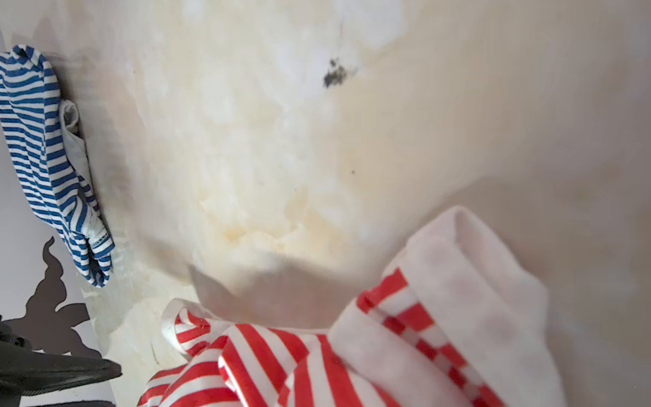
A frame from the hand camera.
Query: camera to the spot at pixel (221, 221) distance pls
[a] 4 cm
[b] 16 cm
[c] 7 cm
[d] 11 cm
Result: [b] 16 cm
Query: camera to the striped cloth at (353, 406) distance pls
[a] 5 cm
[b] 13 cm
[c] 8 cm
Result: [c] 8 cm
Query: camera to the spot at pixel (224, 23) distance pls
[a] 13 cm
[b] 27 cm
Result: [a] 13 cm
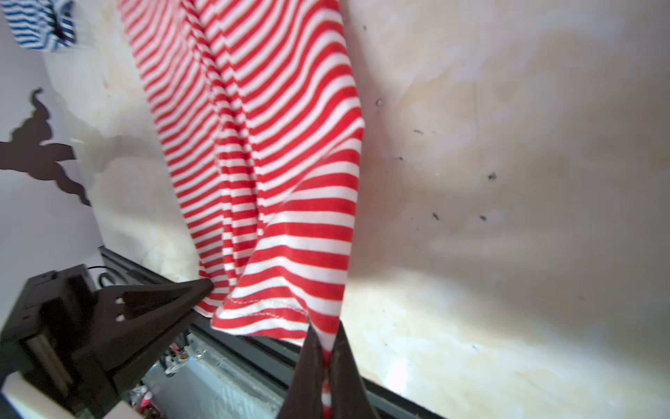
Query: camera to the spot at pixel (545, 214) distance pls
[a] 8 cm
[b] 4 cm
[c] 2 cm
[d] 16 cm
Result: [a] 8 cm
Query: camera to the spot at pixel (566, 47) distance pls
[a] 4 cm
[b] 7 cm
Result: [b] 7 cm
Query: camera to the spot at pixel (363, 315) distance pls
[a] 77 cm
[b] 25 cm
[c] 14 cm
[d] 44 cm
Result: [c] 14 cm
